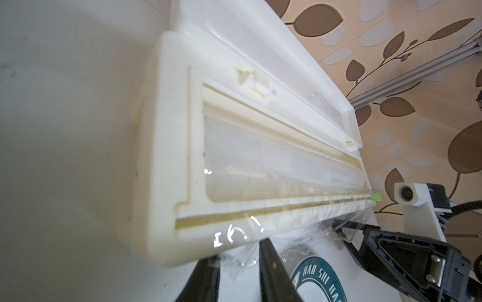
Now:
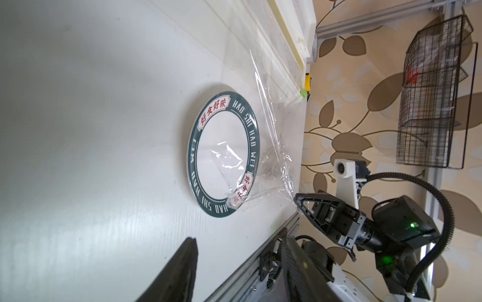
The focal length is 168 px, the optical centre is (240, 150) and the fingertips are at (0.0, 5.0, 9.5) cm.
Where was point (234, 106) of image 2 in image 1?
[319, 276]
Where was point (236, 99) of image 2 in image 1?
[321, 267]
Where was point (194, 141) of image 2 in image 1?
out of view
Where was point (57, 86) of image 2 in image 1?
out of view
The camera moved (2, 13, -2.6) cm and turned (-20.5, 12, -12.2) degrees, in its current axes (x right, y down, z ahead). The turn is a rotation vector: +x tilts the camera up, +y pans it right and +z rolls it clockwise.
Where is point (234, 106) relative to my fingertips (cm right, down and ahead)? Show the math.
Same point in image 1: (319, 276)
Lens distortion: small, but non-square pixels can throw off triangulation
Depth ≈ 27.1 cm
Right of the camera ≈ -1.0 cm
Down from the camera ≈ -6.6 cm
Offset = (right, down, depth) - fingertips = (-1.0, -6.6, 27.1) - (0.0, 5.0, 9.5) = (-1.0, -11.6, 17.6) cm
Between the fingers? no
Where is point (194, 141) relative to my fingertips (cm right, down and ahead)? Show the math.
Same point in image 1: out of view, so can't triangulate
Depth ≈ 21.1 cm
Right of the camera = (x - centre x) · depth / focal length = (194 - 240) · 21.1 / 168 = -5.8 cm
Down from the camera = (y - centre y) · depth / focal length = (141 - 150) · 21.1 / 168 = -1.1 cm
Offset = (right, down, depth) - fingertips = (-5.8, -1.1, 21.1) - (0.0, 5.0, 9.5) = (-5.8, -6.1, 11.6) cm
Between the fingers? no
